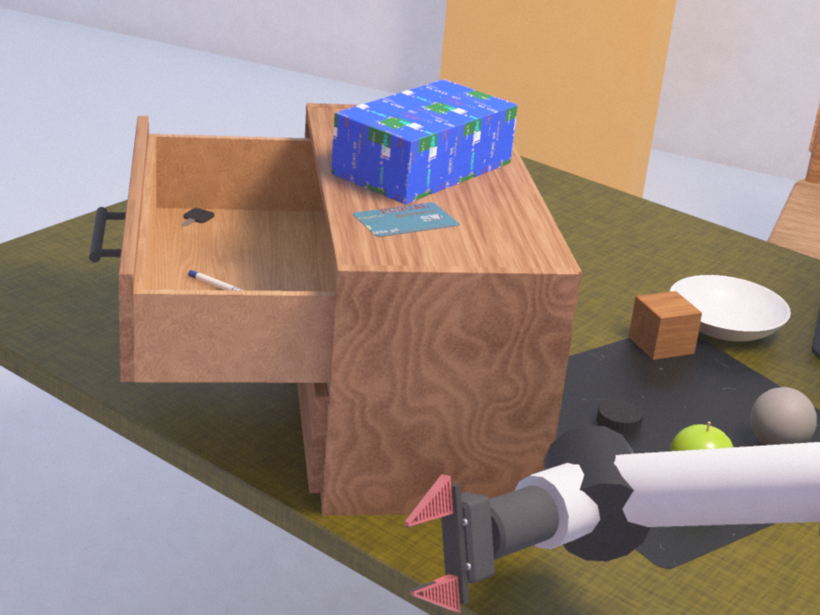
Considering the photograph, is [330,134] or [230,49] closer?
[330,134]

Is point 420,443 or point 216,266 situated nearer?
point 420,443

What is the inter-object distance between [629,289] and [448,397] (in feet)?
1.907

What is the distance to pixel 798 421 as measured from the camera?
55.23 inches

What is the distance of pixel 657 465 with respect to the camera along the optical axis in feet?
3.584

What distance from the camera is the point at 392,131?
50.67 inches

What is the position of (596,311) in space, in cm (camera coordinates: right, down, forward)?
(22.9, 0.5, 169.4)

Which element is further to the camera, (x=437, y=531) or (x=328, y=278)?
(x=328, y=278)

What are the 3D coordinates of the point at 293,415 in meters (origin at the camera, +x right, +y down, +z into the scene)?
(-0.121, 0.112, 1.429)

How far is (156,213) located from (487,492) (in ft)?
1.640

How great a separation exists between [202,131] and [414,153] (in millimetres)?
2704

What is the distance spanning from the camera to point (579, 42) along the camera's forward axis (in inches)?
134.27

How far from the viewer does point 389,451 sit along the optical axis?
1.257 meters

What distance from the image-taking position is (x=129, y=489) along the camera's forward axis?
2.369 metres

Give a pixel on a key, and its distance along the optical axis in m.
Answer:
[197,216], 1.513 m

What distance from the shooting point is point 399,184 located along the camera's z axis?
1.295 meters

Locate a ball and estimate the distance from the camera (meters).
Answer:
[783,417], 1.403 meters

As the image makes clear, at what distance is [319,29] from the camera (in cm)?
433.2

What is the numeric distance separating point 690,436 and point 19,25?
3.787 metres
